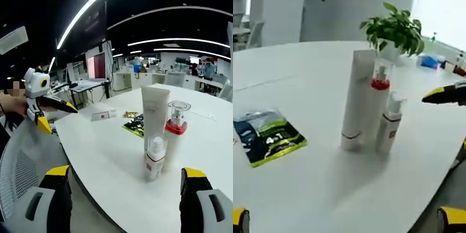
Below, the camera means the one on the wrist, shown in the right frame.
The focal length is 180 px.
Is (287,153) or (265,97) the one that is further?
(265,97)

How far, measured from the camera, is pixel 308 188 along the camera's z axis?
0.262 metres

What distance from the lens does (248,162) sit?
0.280 metres

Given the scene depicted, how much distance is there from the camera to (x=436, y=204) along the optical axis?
273 millimetres

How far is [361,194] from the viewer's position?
26.8 centimetres

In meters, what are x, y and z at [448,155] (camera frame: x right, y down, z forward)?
(0.234, 0.089, 0.380)

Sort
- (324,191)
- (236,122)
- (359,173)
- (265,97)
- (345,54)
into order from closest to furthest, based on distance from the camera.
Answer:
1. (324,191)
2. (359,173)
3. (236,122)
4. (265,97)
5. (345,54)

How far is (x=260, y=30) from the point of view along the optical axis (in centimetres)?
172.6

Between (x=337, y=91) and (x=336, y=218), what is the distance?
0.412 m

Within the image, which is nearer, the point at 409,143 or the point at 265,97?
the point at 409,143

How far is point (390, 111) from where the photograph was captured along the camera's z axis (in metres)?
0.302

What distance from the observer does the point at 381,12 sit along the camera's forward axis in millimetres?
2502

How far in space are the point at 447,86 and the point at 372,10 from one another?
2.815m

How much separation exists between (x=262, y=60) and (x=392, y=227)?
2.808 ft

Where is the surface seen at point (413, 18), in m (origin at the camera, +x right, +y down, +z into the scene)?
(0.909, -1.411, 2.243)

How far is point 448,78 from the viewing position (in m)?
1.050

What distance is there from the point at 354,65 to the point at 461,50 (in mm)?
2369

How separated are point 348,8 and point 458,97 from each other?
3.163 meters

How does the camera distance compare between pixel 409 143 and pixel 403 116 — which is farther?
pixel 403 116

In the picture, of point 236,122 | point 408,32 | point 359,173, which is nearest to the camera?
point 359,173

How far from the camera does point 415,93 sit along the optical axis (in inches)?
26.39

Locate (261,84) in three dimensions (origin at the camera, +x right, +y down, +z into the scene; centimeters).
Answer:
(-28.8, -11.1, 55.1)

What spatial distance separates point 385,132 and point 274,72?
0.530 m
